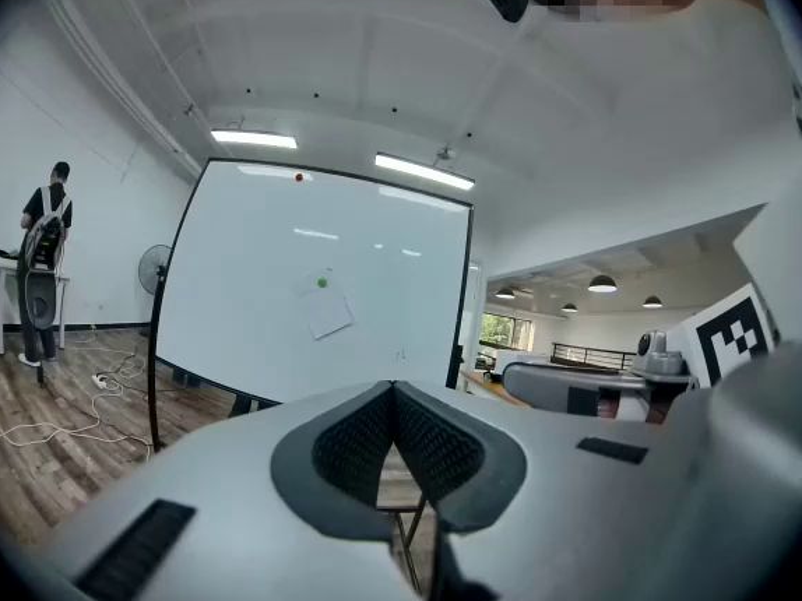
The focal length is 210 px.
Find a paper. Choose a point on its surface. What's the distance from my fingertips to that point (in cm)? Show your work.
Where the fingertips would meet: pixel (413, 374), depth ~ 11.0 cm
Paper: pixel (323, 305), depth ~ 69.4 cm
Forward = object depth - fingertip depth = 69.4 - 11.0 = 58.4 cm
Right of the fingertips ~ -26.7 cm
Down from the fingertips ~ 4.2 cm
Total distance = sqrt(forward**2 + right**2 + down**2) = sqrt(58.4**2 + (-26.7)**2 + 4.2**2) = 64.4 cm
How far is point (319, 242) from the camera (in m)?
0.718
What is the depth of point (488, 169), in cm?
316.9
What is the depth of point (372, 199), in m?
0.773
